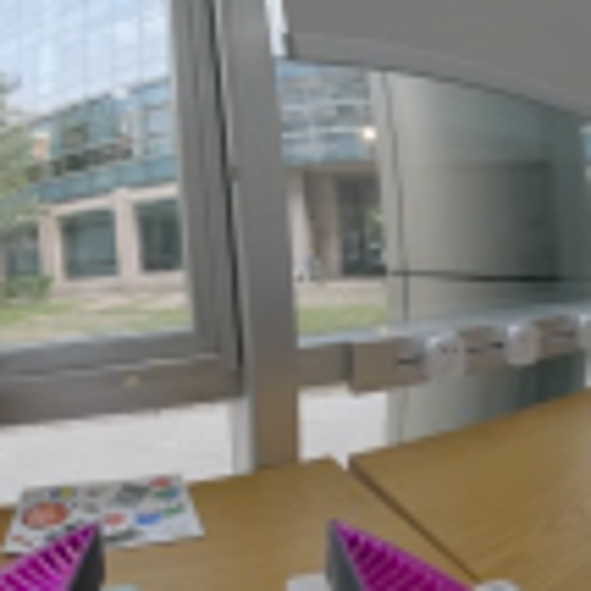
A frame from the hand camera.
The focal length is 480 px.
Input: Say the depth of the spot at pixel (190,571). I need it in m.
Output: 0.377 metres
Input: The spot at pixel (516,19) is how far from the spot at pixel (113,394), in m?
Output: 0.912 metres
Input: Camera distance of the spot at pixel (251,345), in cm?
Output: 57.5 centimetres
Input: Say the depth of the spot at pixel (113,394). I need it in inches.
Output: 22.1 inches
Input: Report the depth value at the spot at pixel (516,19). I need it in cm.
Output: 69.4 centimetres
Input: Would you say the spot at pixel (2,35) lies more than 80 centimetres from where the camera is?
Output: nope
